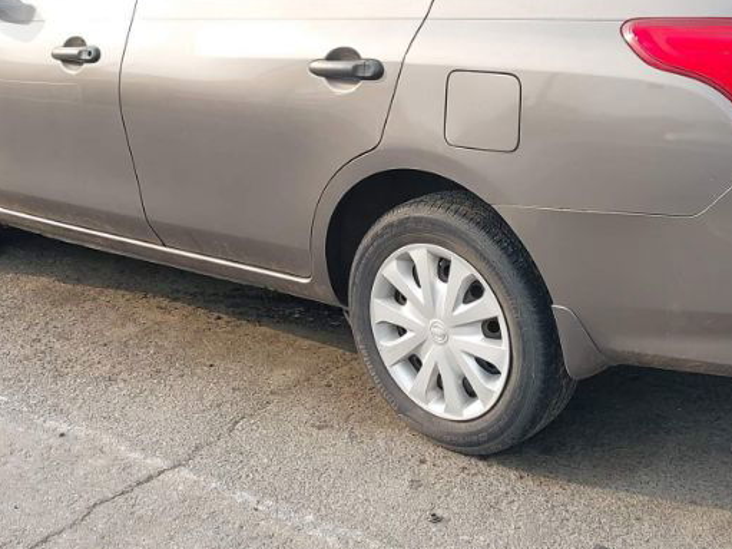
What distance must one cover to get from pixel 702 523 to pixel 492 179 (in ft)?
3.17

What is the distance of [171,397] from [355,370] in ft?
1.87

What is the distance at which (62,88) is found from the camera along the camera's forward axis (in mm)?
4145

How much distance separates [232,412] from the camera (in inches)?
149

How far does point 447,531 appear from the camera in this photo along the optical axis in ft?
10.1

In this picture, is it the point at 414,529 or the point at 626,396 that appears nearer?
the point at 414,529

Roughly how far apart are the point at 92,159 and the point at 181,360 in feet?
2.33

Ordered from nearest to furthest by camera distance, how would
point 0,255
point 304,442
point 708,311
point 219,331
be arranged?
point 708,311
point 304,442
point 219,331
point 0,255

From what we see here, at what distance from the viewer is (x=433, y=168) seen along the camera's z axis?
124 inches

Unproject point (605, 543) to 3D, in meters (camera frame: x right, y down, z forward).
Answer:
(0.56, 0.63, 2.98)

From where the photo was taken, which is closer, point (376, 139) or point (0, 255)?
point (376, 139)

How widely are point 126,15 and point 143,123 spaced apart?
35 centimetres

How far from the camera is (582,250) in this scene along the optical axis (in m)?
2.94

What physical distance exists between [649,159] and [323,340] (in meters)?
1.75

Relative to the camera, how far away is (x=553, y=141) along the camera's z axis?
2900mm

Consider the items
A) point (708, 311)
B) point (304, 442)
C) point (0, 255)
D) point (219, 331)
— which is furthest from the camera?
point (0, 255)

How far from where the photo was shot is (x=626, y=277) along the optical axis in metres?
2.90

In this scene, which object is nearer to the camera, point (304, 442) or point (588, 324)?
point (588, 324)

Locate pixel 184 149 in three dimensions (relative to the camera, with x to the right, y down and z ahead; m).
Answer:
(-0.54, -0.37, 3.81)

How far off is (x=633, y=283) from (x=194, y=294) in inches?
89.1

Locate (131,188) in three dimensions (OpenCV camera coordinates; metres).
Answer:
(-0.74, -0.27, 4.07)

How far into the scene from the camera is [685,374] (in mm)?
3808

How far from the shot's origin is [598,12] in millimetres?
2858
